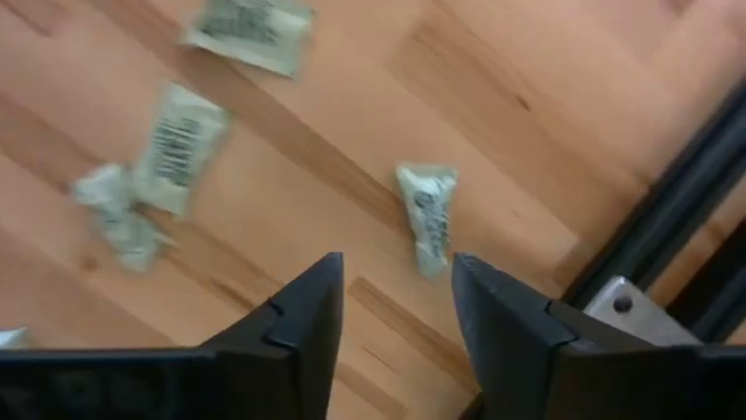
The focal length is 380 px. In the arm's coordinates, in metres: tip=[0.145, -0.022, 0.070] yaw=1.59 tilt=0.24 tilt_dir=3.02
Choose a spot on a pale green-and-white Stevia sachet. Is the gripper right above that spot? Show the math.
Pale green-and-white Stevia sachet: at (426, 180)
Going straight down, the gripper lands at: (386, 224)
Gap right in the image ≈ 0.018 m
Gap up in the image ≈ 0.023 m
Image right, in the arm's axes = (cos(yaw), sin(yaw)) = (cos(1.59), sin(1.59)) = (-0.019, 1.000)
Image up, in the arm's axes = (-sin(yaw), cos(yaw)) = (-1.000, -0.019)
Move = gap right × image right + gap up × image up = 0.018 × (-0.019, 1.000) + 0.023 × (-1.000, -0.019) = (-0.023, 0.018) m
Target = tip + move = (0.145, -0.022) + (-0.023, 0.018) = (0.122, -0.004) m
Distance to move = √((-0.023)² + 0.018²) = 0.029 m
Lined up (within 0.02 m)? 0.029 ≥ 0.02, so no
